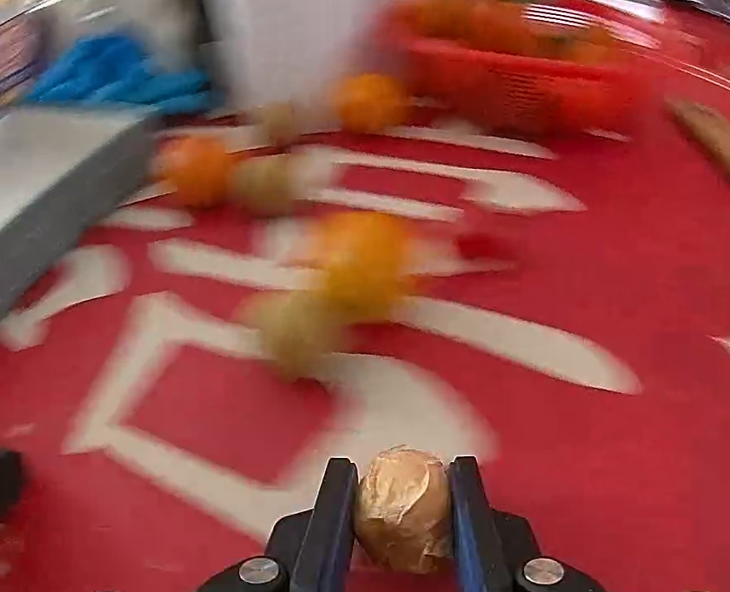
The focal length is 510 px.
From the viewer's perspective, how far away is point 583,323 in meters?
0.15

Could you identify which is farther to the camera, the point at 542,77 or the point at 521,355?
the point at 542,77

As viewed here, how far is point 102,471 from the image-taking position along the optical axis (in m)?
0.13

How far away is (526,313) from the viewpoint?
0.16m

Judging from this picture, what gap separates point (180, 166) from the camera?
20.4 centimetres

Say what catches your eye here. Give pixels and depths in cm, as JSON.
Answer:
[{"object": "wrinkled brown fruit", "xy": [406, 509], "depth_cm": 9.5}]

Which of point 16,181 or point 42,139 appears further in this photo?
point 42,139

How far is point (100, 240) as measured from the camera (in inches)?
8.58

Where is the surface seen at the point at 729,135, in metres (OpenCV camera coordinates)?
(0.201, -0.096, 0.225)

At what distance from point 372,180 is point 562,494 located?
153mm

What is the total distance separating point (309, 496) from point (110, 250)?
15.1 cm

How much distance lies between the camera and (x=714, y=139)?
0.22 meters

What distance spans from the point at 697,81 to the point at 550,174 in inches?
8.50

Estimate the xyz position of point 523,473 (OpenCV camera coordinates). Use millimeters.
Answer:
(41, 45, 122)

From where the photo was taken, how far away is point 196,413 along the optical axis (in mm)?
146

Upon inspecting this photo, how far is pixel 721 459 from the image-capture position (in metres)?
0.11

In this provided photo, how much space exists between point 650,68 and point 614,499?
184 mm

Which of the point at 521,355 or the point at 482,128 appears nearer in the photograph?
the point at 521,355
